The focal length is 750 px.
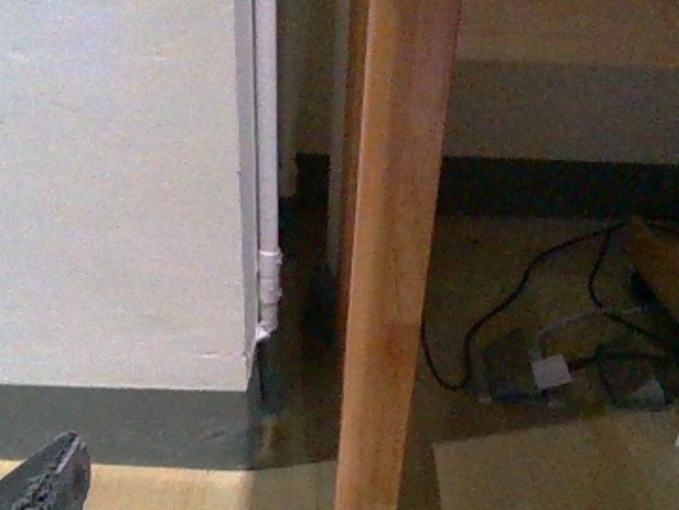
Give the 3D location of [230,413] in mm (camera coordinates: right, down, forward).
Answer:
(-117, 170, 795)

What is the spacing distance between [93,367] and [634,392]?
74.6 centimetres

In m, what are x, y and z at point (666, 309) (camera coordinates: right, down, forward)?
(0.527, 0.089, 1.218)

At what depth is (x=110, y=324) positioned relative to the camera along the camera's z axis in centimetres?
74.6

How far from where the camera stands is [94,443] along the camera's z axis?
2.627ft

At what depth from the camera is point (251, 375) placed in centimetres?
78.7

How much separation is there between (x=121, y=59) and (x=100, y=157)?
0.298 feet

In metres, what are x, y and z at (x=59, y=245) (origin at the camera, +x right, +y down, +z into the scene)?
(-0.268, -0.009, 0.711)

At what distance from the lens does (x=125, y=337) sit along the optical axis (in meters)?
0.75

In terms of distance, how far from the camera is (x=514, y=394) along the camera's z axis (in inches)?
41.13

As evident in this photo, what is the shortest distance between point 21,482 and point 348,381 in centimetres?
35.7

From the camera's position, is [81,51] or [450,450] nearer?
[81,51]

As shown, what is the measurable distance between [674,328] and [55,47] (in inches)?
40.42

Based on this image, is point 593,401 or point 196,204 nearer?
point 196,204

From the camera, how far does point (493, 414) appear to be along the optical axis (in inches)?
39.62

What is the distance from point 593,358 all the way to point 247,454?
0.58m

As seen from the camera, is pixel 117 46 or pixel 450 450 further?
pixel 450 450

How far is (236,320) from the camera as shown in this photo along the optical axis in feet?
2.48

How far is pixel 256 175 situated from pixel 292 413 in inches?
14.36

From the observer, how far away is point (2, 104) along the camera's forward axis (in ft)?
2.12

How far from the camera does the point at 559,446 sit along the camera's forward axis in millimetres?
951
